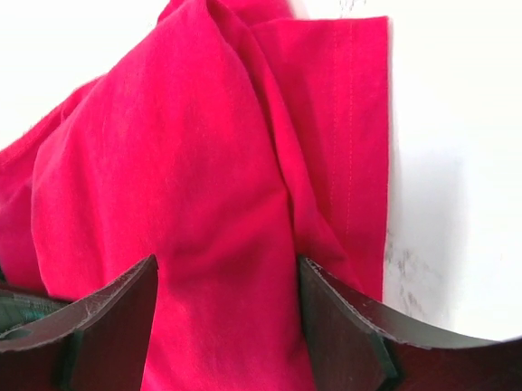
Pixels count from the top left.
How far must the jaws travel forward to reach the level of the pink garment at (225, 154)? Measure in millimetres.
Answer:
37mm.
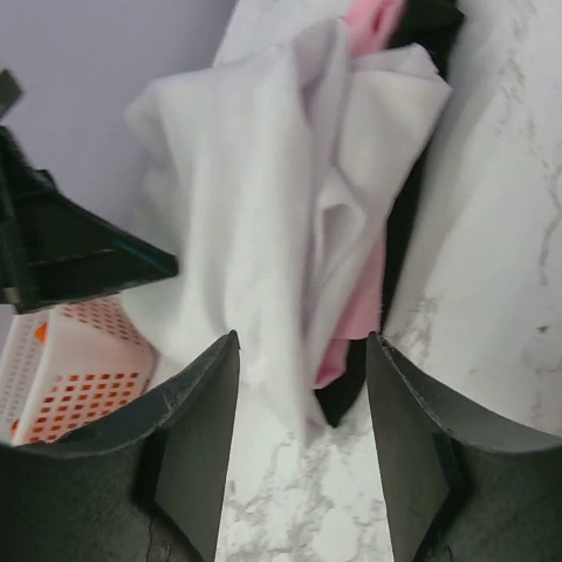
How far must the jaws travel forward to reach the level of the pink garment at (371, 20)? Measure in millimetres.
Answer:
149mm.
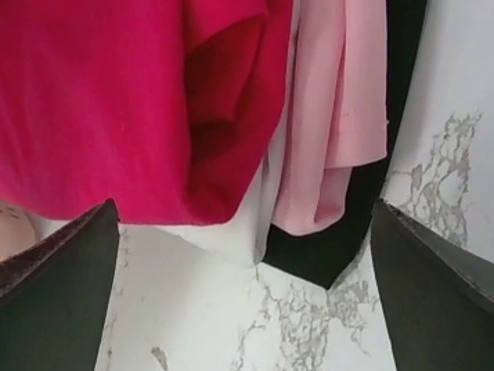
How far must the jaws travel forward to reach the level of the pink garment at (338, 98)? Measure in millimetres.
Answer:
62mm.
